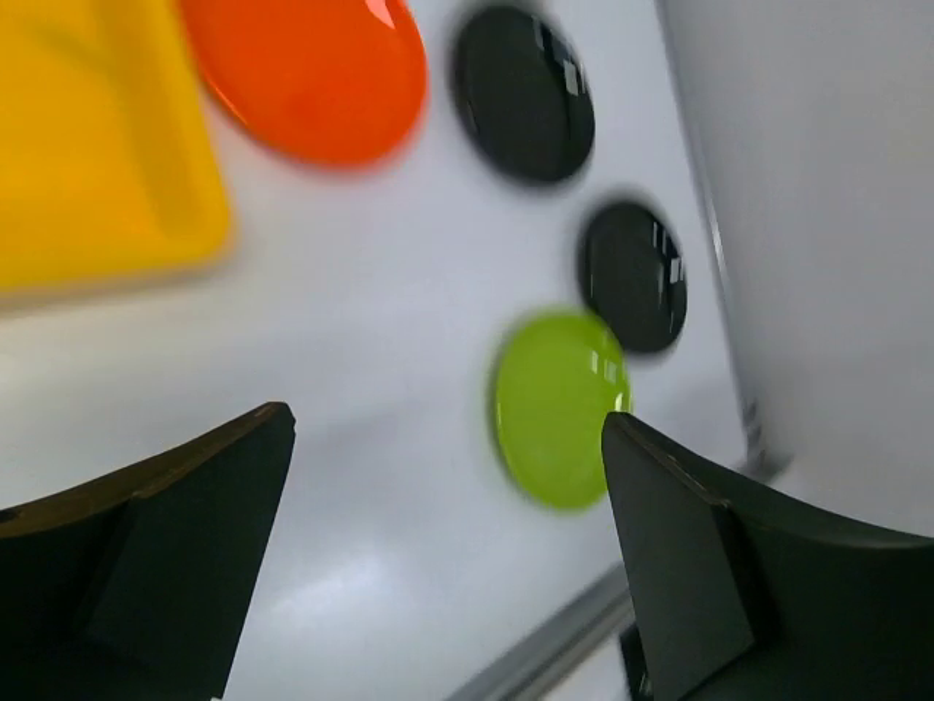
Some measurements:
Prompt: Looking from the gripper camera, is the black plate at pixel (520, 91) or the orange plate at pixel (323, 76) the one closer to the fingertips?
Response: the orange plate

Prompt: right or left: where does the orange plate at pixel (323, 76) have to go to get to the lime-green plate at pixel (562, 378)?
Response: right

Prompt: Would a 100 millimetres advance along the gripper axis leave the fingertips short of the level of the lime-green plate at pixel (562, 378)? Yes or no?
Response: yes

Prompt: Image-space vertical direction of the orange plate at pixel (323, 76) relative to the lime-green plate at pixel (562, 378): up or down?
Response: up

